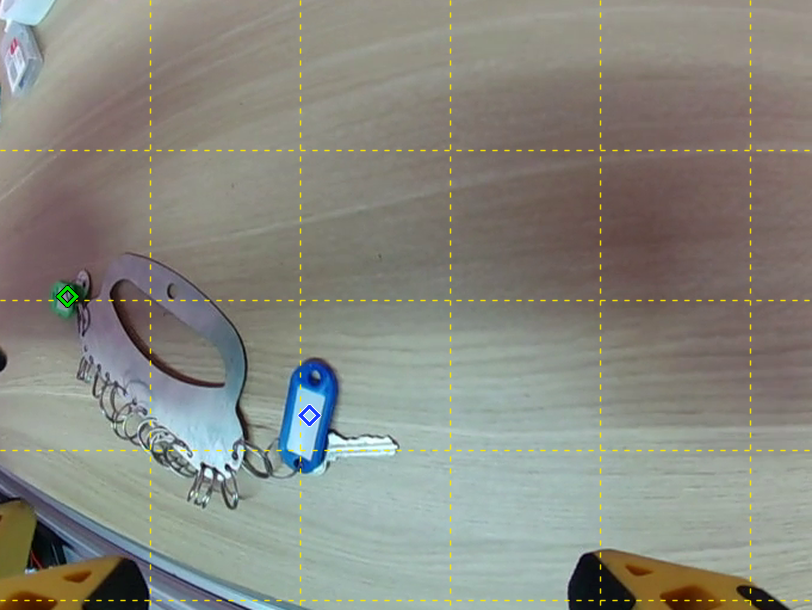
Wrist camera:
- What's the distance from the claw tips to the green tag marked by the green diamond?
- Close to 29.3 cm.
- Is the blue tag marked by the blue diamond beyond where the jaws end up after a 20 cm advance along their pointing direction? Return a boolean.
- false
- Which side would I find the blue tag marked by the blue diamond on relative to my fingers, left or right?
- Left.
